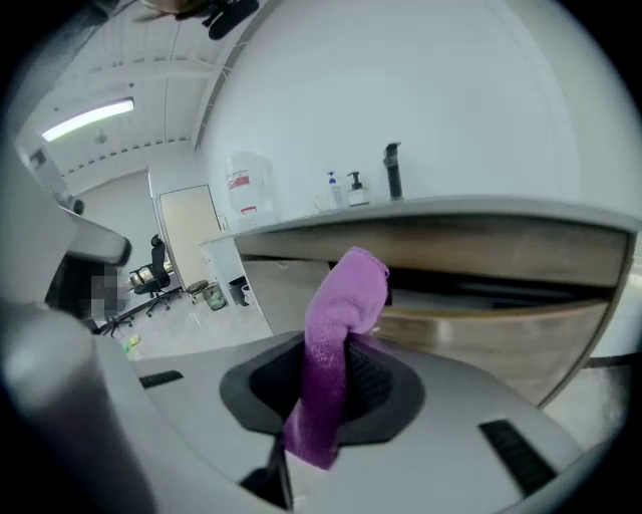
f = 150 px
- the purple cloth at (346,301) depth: 9 centimetres
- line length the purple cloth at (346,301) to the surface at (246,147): 154 centimetres
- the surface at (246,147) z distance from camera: 106 centimetres
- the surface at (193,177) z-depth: 206 centimetres
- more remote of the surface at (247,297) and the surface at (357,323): the surface at (247,297)
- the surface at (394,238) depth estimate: 15 centimetres
